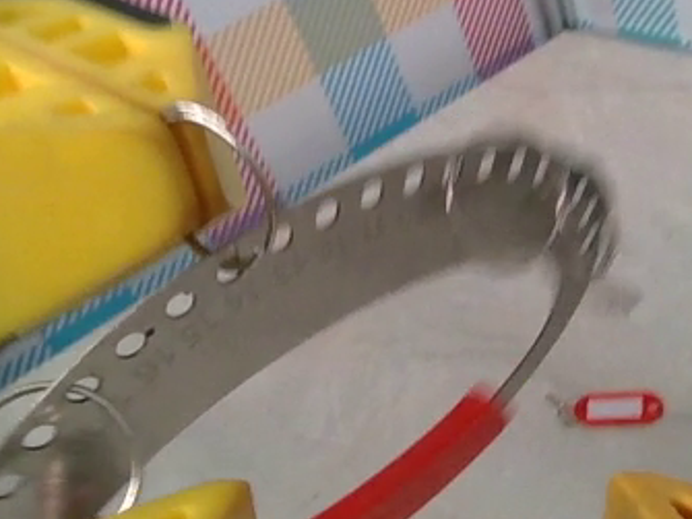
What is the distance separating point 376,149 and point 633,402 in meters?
0.487

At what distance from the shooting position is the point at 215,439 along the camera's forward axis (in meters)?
0.561

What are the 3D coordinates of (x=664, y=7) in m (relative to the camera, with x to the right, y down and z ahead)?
(0.316, -0.250, 0.770)

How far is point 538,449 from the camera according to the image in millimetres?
450

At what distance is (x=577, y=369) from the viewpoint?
483 millimetres

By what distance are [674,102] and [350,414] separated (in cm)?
38.8

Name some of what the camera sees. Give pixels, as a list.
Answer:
- perforated silver band (383, 224)
- small wire ring (207, 162)
- red sleeve (383, 482)

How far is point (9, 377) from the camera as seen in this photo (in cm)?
75.2

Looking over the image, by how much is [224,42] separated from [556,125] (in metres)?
0.315

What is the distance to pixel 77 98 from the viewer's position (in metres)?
0.109

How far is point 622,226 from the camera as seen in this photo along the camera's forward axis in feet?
1.866

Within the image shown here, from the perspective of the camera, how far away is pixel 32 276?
4.32 inches

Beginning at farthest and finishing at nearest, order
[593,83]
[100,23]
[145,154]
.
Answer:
[593,83]
[100,23]
[145,154]

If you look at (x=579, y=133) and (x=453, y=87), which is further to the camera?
(x=453, y=87)

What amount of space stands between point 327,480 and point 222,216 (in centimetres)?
40.8

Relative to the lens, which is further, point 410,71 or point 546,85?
point 410,71

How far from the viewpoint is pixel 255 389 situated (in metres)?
0.587

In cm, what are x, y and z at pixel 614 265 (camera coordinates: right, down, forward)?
(18.3, 0.4, 54.0)
